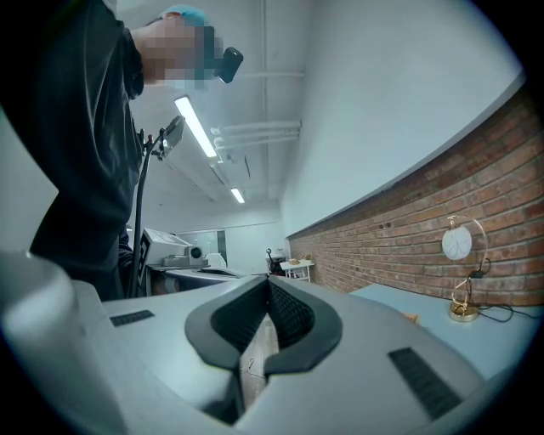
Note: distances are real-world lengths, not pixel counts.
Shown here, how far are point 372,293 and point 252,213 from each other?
466.0 cm

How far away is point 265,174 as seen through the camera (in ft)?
11.336

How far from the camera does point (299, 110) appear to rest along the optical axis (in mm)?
1569

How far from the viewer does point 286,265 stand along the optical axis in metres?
2.491

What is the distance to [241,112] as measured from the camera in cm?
172.4

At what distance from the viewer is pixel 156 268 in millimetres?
130

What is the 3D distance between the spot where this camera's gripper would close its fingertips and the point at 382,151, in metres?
0.852

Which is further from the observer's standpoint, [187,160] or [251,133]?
[187,160]

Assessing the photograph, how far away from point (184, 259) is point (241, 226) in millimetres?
4914

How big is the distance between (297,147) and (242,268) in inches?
173.52

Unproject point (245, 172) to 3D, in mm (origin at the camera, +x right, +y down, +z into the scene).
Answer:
(-559, -909, 2813)

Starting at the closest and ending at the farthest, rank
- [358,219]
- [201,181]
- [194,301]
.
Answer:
[194,301], [358,219], [201,181]

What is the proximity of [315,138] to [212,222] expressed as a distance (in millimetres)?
4776

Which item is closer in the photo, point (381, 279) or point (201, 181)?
point (381, 279)

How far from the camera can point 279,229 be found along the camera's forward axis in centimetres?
488.5

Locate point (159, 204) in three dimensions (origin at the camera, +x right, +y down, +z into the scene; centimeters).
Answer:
(-407.9, -31.6, 387.8)

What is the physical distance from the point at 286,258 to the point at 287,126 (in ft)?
12.444

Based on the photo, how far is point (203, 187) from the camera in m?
3.977

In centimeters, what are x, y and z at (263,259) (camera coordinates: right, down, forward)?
(-22.2, 174.3, 461.8)

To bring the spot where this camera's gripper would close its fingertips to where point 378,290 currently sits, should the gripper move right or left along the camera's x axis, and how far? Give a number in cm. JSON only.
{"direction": "right", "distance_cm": 77.3}

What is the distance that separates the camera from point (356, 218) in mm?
1029

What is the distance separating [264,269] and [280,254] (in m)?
0.883

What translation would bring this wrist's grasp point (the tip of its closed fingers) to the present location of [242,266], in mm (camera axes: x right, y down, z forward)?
(-1026, 1981, 4503)

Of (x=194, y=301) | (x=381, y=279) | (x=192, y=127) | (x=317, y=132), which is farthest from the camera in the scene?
(x=192, y=127)

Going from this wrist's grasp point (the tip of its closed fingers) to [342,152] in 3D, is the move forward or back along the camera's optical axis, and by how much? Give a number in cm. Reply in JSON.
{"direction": "forward", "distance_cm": 79.1}

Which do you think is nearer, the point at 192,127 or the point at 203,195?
the point at 192,127

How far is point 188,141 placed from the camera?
212.8cm
